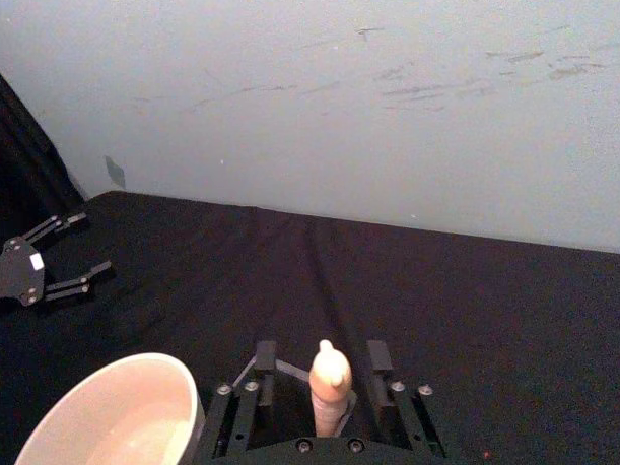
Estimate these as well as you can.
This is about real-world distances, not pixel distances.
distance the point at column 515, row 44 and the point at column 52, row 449 45.6 cm.
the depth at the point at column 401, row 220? 47.7 cm.
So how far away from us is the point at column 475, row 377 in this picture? 30.0 cm.
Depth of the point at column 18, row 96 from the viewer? 80.3 cm.
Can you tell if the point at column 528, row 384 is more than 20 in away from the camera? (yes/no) No.
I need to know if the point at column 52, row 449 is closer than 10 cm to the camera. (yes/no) No.
